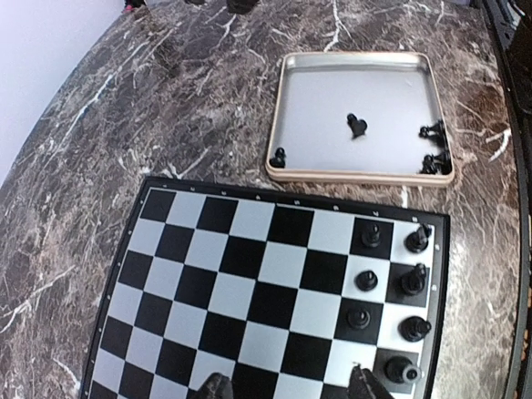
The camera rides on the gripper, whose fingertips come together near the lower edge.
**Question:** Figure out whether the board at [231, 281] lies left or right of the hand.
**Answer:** left

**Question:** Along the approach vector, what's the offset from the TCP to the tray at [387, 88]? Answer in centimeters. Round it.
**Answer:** 27

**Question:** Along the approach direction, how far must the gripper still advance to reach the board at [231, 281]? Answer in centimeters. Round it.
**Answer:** 13

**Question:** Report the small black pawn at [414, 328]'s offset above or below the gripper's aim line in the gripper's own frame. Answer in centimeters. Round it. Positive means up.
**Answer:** -5

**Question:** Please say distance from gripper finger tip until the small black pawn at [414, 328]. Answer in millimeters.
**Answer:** 125

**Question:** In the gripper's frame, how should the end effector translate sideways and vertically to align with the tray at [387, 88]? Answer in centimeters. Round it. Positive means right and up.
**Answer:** [+11, +9]

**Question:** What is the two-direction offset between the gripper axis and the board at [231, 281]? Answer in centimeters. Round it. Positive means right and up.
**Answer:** [-4, -5]

